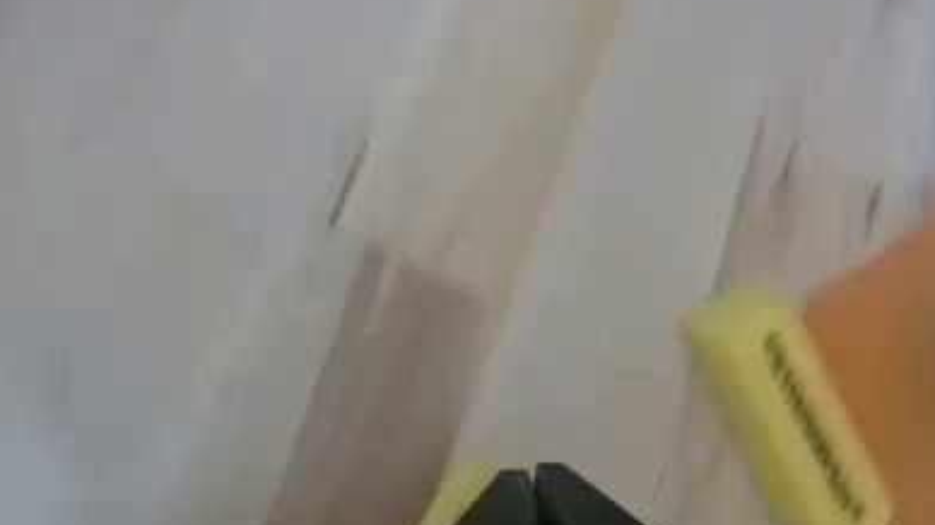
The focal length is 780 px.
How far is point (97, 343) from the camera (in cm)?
13.3
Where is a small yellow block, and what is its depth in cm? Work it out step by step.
Pixel: (801, 441)
Edges: (740, 446), (837, 397)
Size in the image = sqrt((837 - 740)^2 + (446 - 397)^2) = 109 px
Physical size ≈ 2.3 cm
Distance from the camera = focal length * physical size / size in the image = 780 * 2.3 / 109 = 16.5 cm
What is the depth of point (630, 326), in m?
0.168
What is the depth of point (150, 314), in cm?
13.7
